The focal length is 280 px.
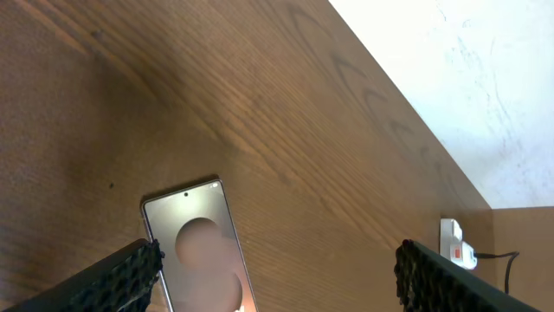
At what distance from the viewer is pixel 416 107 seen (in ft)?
2.19

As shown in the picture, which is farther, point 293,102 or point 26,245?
point 293,102

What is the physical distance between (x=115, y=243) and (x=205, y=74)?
7.26 inches

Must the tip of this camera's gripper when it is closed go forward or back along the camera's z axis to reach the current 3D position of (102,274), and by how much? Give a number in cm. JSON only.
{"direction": "back", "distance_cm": 2.7}

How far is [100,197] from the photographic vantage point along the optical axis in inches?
8.64

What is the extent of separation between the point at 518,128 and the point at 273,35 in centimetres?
62.4

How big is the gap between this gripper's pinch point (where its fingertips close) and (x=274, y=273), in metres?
0.24

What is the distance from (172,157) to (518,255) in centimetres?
107.8

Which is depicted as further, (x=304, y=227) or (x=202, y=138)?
(x=304, y=227)

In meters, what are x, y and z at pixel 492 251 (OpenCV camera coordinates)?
(0.698, 0.311, 0.909)

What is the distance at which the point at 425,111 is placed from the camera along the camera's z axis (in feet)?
2.20

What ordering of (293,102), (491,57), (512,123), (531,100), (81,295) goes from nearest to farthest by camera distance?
(81,295) → (293,102) → (491,57) → (531,100) → (512,123)

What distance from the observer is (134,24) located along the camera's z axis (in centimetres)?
26.1

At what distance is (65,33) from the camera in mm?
223

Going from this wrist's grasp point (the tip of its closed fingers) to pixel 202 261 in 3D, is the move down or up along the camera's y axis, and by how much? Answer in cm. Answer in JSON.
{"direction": "down", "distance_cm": 6.2}

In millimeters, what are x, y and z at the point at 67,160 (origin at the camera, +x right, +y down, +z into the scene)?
(-159, 3, 209)

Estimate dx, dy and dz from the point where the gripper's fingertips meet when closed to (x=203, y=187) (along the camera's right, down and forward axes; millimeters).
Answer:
(-71, -4, 173)

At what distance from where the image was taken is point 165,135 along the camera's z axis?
262 mm

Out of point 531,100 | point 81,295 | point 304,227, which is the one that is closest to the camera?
point 81,295

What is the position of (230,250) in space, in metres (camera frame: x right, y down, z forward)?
(-0.047, 0.092, 0.275)

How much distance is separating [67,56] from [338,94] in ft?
1.20

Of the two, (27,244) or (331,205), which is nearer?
(27,244)

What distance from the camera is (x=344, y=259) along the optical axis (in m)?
0.40

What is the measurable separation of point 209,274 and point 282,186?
5.28 inches

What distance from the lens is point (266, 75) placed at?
364mm

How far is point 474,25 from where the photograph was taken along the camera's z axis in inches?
18.57

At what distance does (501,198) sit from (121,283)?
1.14 m
